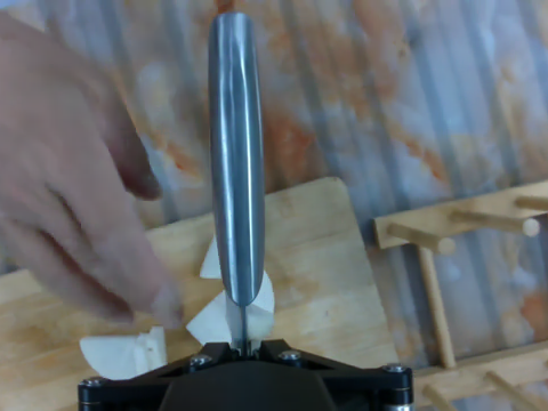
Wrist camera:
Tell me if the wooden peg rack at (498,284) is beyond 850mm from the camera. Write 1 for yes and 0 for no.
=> 0
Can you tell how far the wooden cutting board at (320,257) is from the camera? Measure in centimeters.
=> Approximately 35.0cm.
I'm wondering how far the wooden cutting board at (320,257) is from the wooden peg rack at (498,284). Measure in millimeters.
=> They're about 131mm apart.
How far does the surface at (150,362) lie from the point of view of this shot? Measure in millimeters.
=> Close to 318mm.
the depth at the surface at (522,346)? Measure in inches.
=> That's 14.7in.
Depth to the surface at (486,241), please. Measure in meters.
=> 0.372m, roughly.
